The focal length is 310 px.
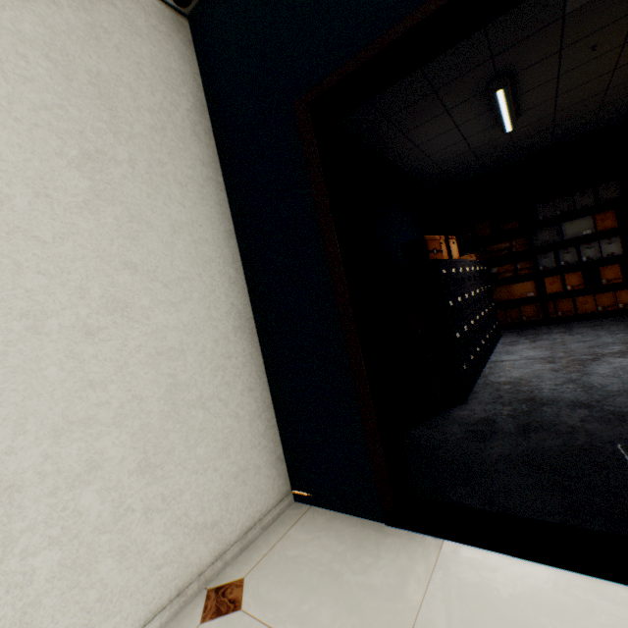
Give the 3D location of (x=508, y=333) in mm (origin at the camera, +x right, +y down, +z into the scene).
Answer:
(3429, 337, 5527)

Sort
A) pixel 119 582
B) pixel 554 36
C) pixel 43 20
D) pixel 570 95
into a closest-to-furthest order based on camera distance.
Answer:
pixel 119 582 → pixel 43 20 → pixel 554 36 → pixel 570 95

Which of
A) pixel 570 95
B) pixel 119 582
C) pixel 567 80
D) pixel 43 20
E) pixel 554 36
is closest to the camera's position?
pixel 119 582

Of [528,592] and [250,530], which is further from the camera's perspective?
[250,530]

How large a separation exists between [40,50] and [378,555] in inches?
99.7

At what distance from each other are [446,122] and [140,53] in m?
3.36

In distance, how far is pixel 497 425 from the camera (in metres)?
2.30

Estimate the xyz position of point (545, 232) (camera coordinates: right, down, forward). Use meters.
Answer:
(3.96, -1.41, 5.39)

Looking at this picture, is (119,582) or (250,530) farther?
(250,530)

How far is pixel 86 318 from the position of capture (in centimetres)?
124

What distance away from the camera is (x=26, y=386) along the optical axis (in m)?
1.06

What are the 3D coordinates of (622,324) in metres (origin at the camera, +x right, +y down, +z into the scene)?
(4.35, 0.15, 4.43)

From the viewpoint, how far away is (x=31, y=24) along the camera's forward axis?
49.4 inches

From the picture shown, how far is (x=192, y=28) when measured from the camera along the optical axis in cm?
190

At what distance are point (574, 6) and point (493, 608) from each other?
151 inches

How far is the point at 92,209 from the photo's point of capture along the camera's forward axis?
4.32 ft

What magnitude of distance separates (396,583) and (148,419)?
3.94 feet

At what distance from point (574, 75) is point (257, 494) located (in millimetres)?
4914

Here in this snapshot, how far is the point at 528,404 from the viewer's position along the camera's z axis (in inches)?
99.7

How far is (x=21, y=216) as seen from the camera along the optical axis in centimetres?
113

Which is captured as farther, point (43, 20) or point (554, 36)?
point (554, 36)

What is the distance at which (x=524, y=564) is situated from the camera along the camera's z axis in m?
1.19

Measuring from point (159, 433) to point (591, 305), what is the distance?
6.47m
